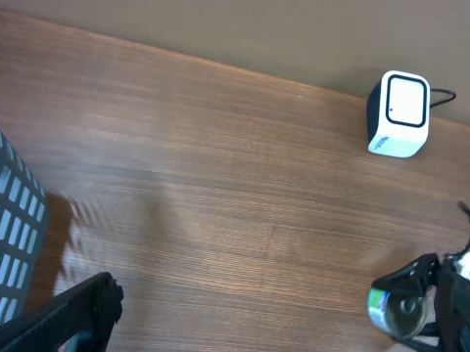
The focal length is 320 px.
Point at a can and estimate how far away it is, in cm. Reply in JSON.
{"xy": [398, 311], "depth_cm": 38.2}
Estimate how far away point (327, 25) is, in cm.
49.7
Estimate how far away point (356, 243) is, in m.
0.477
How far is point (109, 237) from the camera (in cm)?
41.2
